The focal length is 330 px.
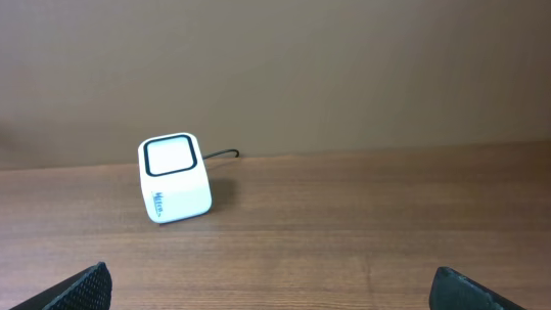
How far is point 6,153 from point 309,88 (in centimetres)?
63.2

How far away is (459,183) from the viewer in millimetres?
489

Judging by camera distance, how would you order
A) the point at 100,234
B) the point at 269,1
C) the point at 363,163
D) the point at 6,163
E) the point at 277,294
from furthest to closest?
the point at 6,163
the point at 363,163
the point at 269,1
the point at 100,234
the point at 277,294

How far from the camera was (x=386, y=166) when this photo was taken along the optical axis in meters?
0.557

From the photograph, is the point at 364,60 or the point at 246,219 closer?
the point at 246,219

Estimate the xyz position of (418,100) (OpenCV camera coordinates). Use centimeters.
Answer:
(24.4, -9.2, 57.0)

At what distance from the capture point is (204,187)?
459 millimetres

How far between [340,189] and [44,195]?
50.2 cm

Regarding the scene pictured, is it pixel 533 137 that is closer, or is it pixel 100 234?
pixel 100 234

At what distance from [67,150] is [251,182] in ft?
1.320

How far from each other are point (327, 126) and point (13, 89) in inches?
23.19

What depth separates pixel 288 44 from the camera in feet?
1.781

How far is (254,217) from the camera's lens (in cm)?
45.4

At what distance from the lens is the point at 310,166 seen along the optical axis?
1.903 feet

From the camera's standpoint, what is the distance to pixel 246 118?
604mm

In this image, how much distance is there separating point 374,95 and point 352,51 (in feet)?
0.279

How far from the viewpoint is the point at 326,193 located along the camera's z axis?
49.4cm

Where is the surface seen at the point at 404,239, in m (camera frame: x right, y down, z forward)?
(0.151, 0.100, 0.389)

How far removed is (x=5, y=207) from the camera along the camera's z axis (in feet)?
1.756

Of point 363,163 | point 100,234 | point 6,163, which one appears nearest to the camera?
point 100,234

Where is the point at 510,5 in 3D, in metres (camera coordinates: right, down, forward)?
(0.349, -0.222, 0.497)

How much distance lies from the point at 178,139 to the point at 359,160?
30.8cm

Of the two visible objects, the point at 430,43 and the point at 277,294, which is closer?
the point at 277,294
